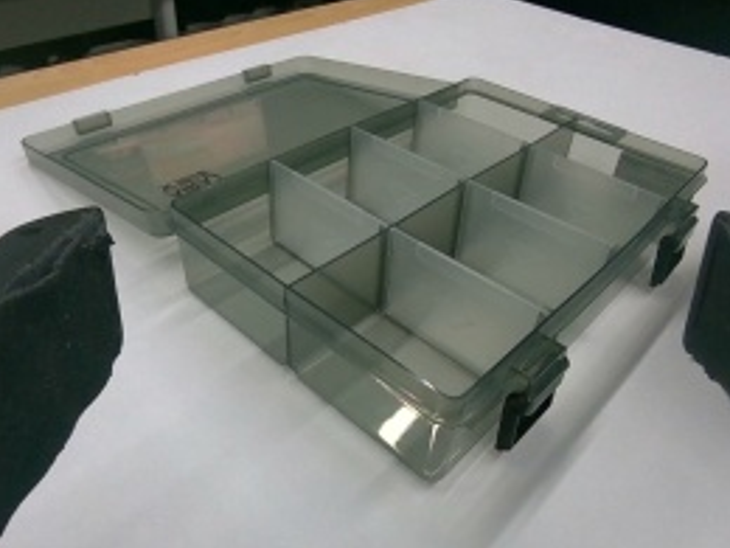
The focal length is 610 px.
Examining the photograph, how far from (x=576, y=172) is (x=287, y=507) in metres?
0.182

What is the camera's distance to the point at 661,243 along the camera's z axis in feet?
0.822

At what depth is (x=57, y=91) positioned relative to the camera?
0.418 meters

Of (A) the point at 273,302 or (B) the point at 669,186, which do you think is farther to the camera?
(B) the point at 669,186

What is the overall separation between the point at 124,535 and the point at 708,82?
0.507 m

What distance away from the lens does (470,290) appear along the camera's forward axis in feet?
0.673

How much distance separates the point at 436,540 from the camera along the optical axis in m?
0.173

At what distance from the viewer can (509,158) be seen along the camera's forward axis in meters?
0.268

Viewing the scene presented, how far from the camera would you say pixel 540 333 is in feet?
0.597

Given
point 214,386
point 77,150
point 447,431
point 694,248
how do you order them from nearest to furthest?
point 447,431 → point 214,386 → point 694,248 → point 77,150

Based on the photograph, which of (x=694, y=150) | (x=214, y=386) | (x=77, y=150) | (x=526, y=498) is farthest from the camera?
(x=694, y=150)

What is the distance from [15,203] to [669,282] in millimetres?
307

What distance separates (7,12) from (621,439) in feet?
5.936

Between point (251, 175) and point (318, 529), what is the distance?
136mm

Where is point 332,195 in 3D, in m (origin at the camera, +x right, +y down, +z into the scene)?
(-0.012, -0.030, 0.233)

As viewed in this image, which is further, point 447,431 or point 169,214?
point 169,214

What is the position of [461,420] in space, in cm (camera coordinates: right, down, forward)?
(2.6, 3.9, 16.4)

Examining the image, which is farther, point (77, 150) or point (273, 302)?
point (77, 150)

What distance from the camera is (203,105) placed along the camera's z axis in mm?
384

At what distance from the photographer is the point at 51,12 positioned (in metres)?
1.615

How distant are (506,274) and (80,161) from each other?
228 millimetres

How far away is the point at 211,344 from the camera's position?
22.6cm

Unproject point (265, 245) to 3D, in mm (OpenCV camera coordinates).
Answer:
(-44, -12, 269)
